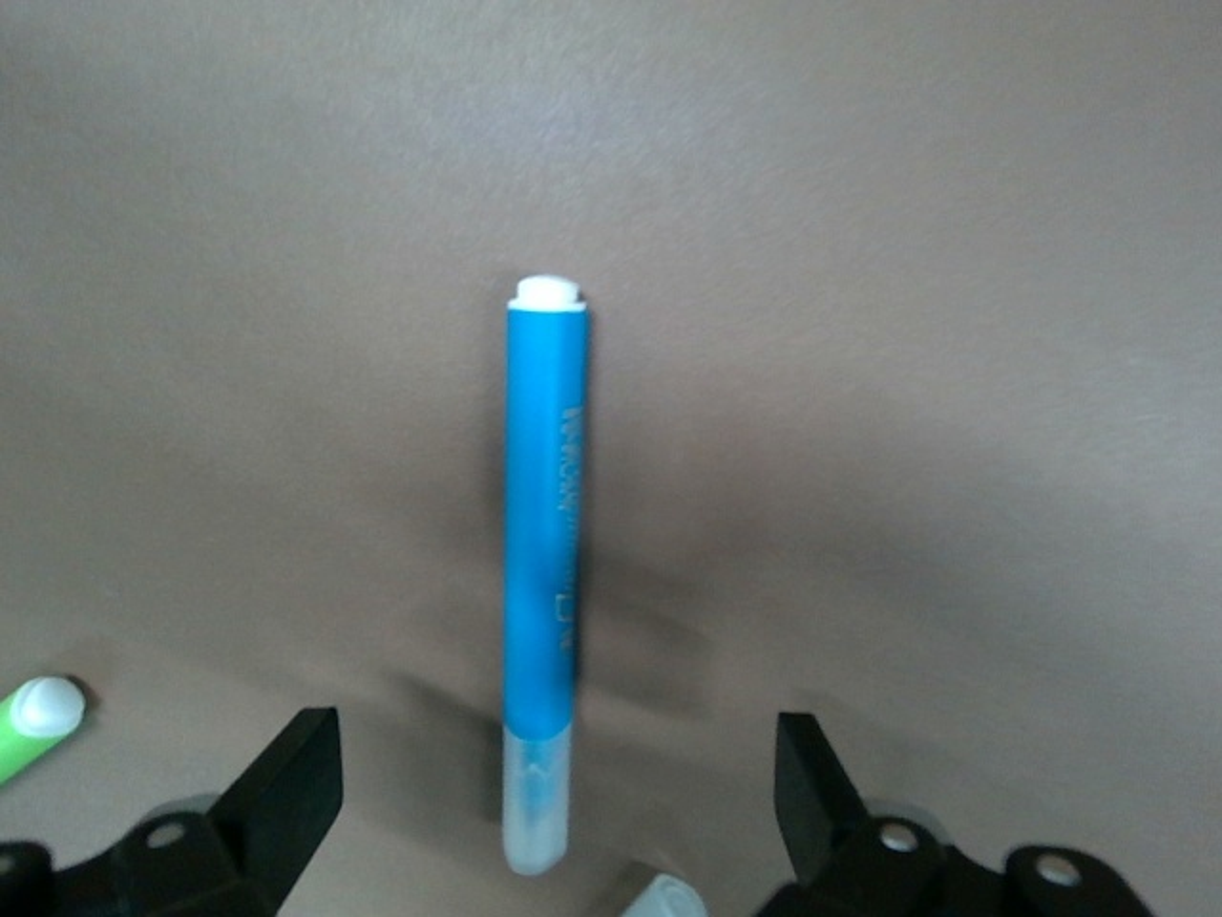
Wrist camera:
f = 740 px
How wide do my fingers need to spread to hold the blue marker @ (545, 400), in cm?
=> 1.5 centimetres.
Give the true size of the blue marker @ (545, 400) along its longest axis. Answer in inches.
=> 5.2 inches.
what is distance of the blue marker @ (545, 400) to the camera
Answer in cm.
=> 14.4 centimetres.
